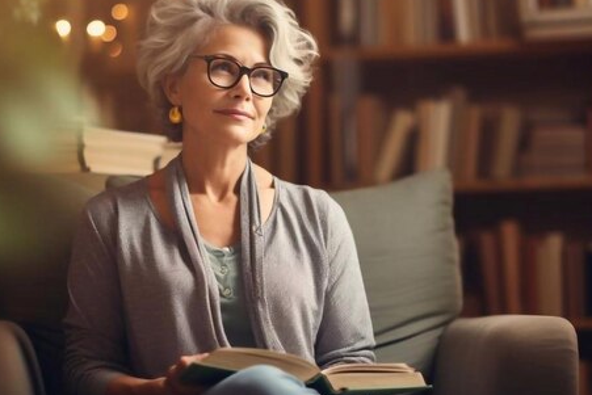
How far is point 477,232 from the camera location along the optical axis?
329cm

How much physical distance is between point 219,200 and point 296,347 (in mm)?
314

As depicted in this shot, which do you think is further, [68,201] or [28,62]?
[28,62]

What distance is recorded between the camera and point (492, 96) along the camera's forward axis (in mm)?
3492

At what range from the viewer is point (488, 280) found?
3226 millimetres

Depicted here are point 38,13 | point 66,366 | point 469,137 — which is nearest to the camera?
point 66,366

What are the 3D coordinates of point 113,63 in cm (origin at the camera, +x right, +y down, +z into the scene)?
(-61, -44, 343)

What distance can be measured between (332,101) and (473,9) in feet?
1.74

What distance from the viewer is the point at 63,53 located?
3197 mm

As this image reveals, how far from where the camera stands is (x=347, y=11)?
10.9 feet

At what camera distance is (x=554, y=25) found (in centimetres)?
312

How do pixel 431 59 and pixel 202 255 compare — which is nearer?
pixel 202 255

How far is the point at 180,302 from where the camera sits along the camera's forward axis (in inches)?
69.3

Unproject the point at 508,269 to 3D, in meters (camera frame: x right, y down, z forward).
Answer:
(0.66, 0.22, 3.22)

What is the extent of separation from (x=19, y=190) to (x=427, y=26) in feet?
5.41

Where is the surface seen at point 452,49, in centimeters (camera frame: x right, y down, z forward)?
(49, -46, 322)

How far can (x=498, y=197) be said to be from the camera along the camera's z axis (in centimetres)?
349

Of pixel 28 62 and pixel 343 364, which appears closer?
pixel 343 364

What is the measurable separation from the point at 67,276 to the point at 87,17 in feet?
6.16

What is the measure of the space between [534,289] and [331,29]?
3.53ft

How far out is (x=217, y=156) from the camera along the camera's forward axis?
1.90 meters

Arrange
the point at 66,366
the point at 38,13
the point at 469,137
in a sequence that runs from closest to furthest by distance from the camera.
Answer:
the point at 66,366 < the point at 38,13 < the point at 469,137

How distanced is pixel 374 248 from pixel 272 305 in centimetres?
35
